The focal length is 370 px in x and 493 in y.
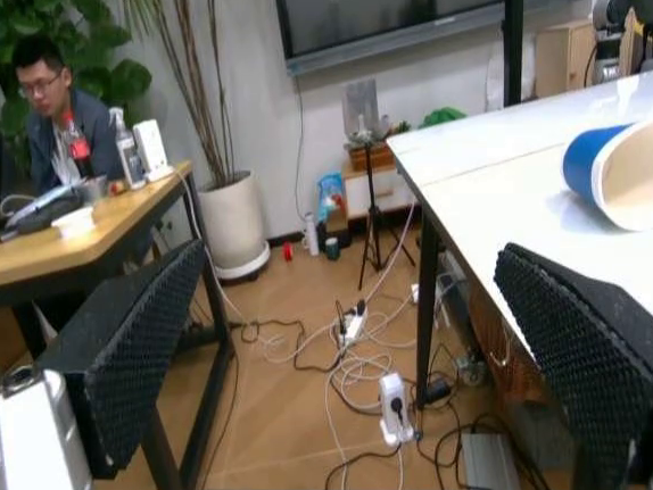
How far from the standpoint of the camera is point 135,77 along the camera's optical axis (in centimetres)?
223.4

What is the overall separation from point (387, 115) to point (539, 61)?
3.480ft

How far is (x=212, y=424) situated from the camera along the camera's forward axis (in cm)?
141.9

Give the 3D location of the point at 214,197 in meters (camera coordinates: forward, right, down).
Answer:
(2.193, -0.664, -0.214)

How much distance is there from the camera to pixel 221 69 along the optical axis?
2.45m

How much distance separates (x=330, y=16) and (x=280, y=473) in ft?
6.30

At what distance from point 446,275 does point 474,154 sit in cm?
109.1

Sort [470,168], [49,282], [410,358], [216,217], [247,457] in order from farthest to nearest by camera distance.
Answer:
1. [216,217]
2. [410,358]
3. [247,457]
4. [49,282]
5. [470,168]

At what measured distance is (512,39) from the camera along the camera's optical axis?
5.630 feet

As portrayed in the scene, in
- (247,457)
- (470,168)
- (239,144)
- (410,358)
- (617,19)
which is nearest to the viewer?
(470,168)

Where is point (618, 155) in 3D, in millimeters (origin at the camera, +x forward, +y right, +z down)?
(377, 297, -68)

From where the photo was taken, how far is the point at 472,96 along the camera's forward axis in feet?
8.25

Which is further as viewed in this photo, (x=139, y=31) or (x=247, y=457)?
(x=139, y=31)

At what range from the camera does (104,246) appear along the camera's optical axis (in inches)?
35.37

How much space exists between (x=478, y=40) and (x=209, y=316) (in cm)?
214.7

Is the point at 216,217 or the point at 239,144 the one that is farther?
the point at 239,144

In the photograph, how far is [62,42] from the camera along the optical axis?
6.543ft

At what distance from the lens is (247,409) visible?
1.49 m

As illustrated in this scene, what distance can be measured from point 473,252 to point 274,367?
4.563 ft

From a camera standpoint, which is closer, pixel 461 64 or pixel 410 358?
pixel 410 358

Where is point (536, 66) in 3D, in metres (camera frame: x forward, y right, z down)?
(2.471, 1.404, -0.893)

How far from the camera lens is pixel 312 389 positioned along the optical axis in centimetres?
151.0

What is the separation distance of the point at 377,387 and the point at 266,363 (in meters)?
0.54
